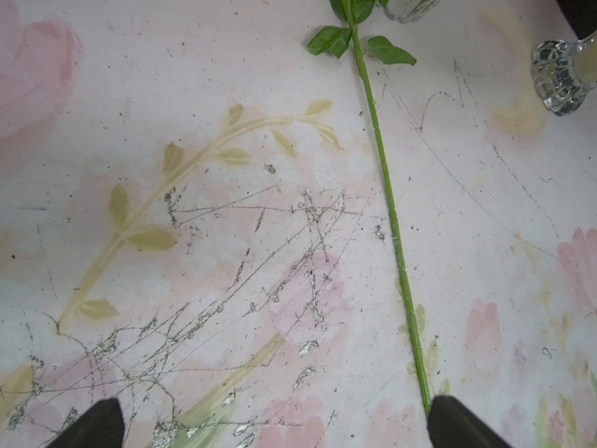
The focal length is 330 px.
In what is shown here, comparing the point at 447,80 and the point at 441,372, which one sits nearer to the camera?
the point at 441,372

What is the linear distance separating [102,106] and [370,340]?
0.252 metres

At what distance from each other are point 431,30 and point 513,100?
0.450ft

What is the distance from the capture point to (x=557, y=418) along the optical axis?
14.60 inches

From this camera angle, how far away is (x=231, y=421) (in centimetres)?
21.2

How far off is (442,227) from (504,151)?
138 millimetres

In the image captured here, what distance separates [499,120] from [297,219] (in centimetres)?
28.6

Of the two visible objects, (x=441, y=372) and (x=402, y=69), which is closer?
(x=441, y=372)

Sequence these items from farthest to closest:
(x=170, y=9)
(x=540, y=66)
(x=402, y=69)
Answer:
(x=540, y=66) > (x=402, y=69) > (x=170, y=9)

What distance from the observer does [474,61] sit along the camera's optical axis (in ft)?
1.266

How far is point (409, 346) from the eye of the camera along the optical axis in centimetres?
29.0

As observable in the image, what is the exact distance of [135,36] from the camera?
216 mm

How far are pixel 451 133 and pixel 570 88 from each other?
0.672 feet

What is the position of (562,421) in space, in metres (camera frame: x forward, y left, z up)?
(0.374, -0.286, -0.202)

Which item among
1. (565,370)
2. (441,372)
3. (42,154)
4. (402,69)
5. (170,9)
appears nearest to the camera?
(42,154)

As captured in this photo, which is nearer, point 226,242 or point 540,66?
point 226,242

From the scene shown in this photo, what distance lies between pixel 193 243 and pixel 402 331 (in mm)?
190

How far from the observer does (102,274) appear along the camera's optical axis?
0.189 m

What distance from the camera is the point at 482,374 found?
32.6cm

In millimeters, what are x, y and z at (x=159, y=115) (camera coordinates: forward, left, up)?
(216, 94, 68)

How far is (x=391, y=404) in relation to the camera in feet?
0.895

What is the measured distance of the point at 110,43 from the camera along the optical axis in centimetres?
20.7

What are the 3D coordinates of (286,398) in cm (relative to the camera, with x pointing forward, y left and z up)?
(23.2, 0.9, -11.7)
